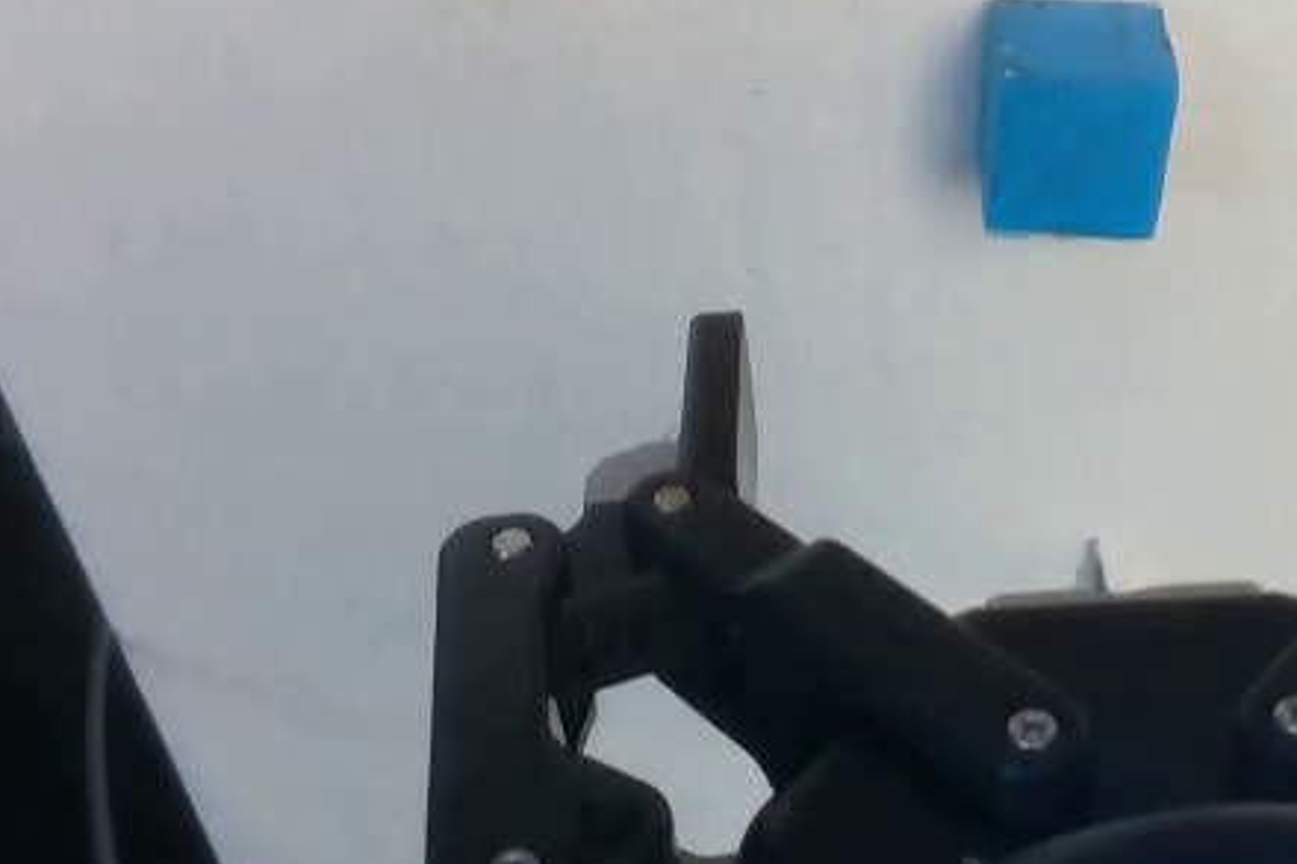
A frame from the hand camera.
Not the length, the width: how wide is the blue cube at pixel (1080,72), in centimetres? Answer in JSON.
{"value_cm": 5.0}
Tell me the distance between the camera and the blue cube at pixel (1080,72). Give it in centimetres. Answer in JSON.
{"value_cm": 47.9}
